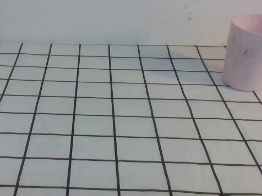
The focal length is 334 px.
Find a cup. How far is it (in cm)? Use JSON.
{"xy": [245, 52], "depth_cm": 44.4}
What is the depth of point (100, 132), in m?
0.408
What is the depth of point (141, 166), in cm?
36.4
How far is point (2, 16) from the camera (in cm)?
56.7
